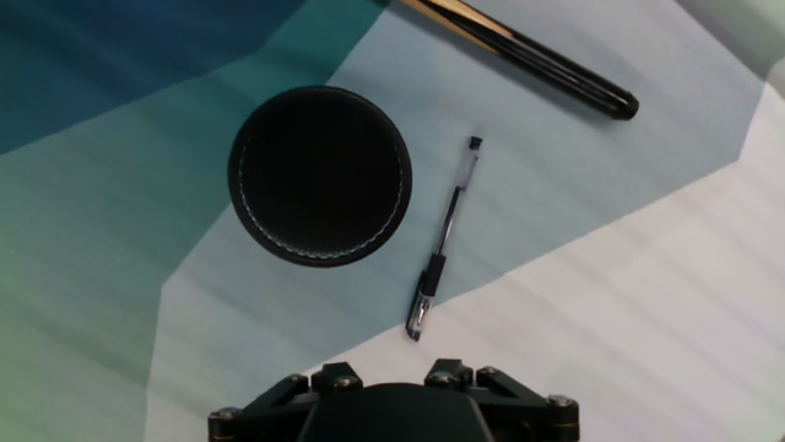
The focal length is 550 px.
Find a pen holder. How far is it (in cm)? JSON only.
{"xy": [320, 165], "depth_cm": 36.5}
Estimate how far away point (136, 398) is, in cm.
40.1
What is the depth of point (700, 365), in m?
0.43
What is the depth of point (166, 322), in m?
0.39
